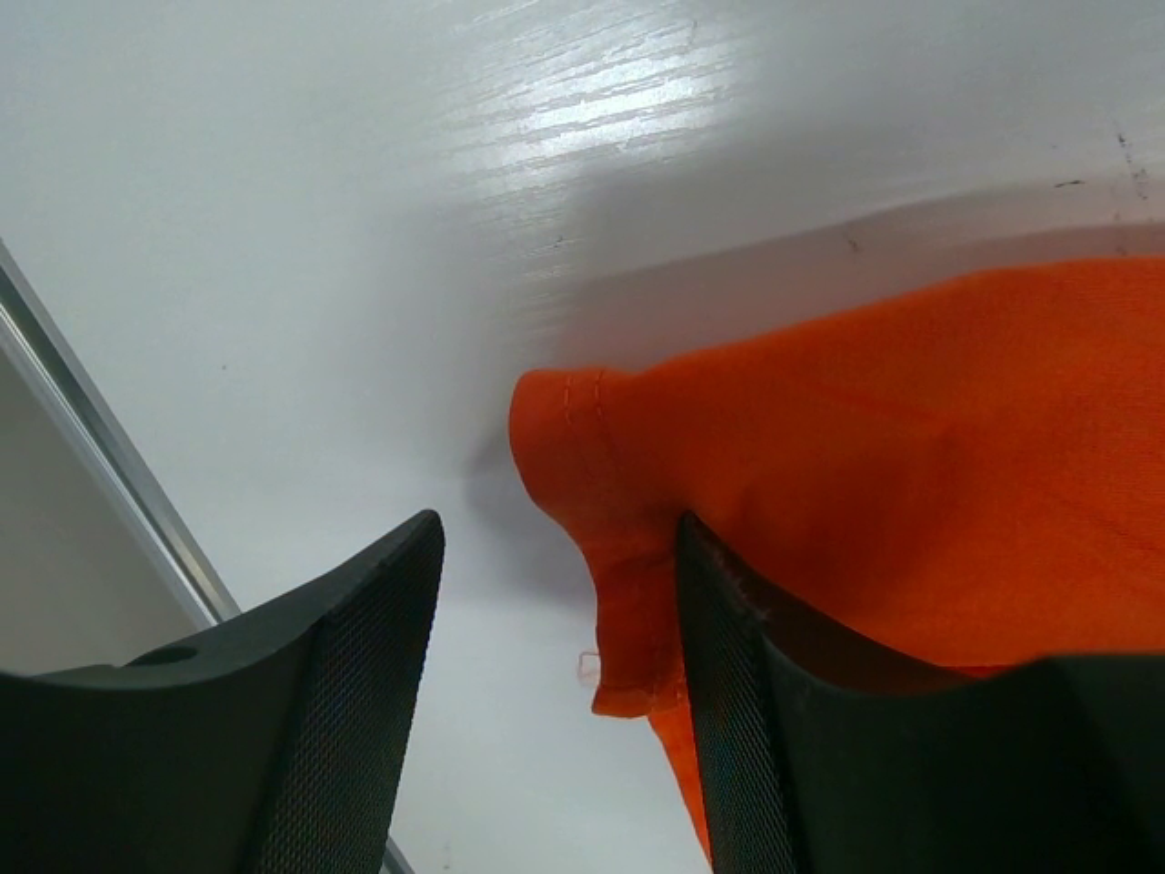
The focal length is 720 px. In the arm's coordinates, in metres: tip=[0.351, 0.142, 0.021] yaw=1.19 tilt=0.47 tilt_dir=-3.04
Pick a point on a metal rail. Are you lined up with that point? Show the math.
Metal rail: pixel (110, 456)
Where the gripper would land: (553, 523)
Error right in the image ≈ -0.130 m
Error up in the image ≈ -0.008 m (measured parallel to the ground, though from here the point appears above the landing spot)
Image right, in the arm's axes = (cos(yaw), sin(yaw)) = (cos(1.19), sin(1.19)) = (0.372, 0.928)
Image up, in the arm's axes = (-sin(yaw), cos(yaw)) = (-0.928, 0.372)
Move = error right × image right + error up × image up = -0.130 × (0.372, 0.928) + (-0.008) × (-0.928, 0.372) = (-0.041, -0.124) m
New position = tip + move = (0.351, 0.142) + (-0.041, -0.124) = (0.310, 0.018) m
Distance to move = √((-0.041)² + (-0.124)²) = 0.131 m
Lined up (within 0.02 m)? 0.131 ≥ 0.02, so no
